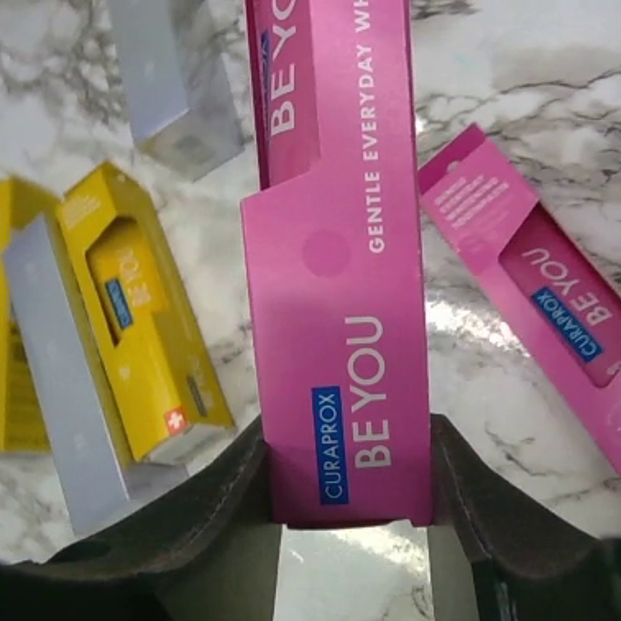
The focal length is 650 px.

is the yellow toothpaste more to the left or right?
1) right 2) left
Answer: 2
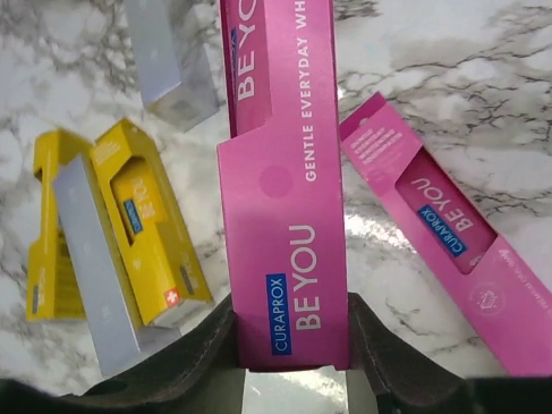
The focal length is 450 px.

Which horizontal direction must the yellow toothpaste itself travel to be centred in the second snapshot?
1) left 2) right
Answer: 2
